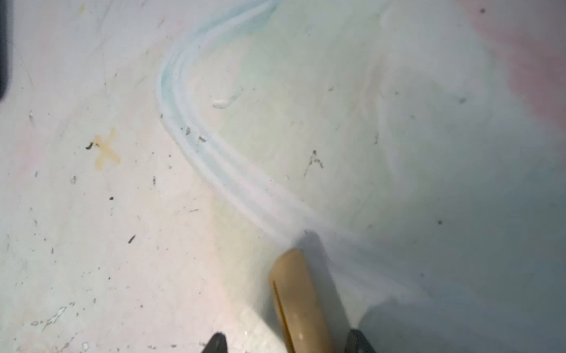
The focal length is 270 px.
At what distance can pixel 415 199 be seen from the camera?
0.296ft

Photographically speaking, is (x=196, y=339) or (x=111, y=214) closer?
(x=196, y=339)

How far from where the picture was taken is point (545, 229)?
0.254 ft

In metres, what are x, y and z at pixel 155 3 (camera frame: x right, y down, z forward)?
(-0.064, -0.080, 0.140)

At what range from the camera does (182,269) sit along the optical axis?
123 mm

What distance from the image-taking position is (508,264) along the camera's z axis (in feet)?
0.262

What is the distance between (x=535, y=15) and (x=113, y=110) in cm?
17.6

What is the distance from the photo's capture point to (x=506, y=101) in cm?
8.3

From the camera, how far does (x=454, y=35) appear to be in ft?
0.296

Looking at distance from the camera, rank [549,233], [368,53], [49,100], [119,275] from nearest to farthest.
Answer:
[549,233]
[368,53]
[119,275]
[49,100]

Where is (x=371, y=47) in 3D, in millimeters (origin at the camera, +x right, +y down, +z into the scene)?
(31, -42, 99)

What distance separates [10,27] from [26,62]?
0.105 feet

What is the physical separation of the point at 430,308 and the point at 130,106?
15.6cm

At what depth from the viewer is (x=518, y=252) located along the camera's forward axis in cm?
7.9

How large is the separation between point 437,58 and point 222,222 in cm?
9.8

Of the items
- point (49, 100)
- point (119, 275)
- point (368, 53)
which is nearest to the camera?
point (368, 53)

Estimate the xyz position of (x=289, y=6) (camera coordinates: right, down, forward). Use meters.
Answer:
(0.003, -0.063, 0.112)

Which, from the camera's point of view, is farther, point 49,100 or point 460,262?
point 49,100

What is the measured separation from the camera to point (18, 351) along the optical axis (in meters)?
0.166

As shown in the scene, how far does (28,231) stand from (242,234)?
15.4 cm

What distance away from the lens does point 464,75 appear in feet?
0.289

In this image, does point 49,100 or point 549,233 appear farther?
point 49,100

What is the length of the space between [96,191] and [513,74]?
185 millimetres
